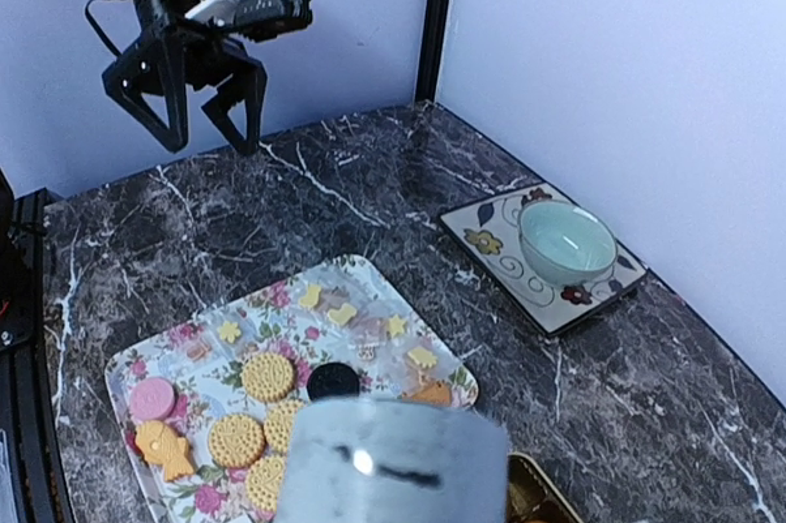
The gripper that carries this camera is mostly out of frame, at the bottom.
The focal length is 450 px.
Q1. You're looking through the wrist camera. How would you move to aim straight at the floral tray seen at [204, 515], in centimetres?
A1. 13.8 left; 21.2 down

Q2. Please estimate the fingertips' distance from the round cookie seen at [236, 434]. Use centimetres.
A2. 28.1

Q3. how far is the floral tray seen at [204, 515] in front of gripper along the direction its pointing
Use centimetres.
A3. 12.3

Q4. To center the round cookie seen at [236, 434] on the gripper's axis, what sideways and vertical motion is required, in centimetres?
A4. 11.7 left; 17.7 down

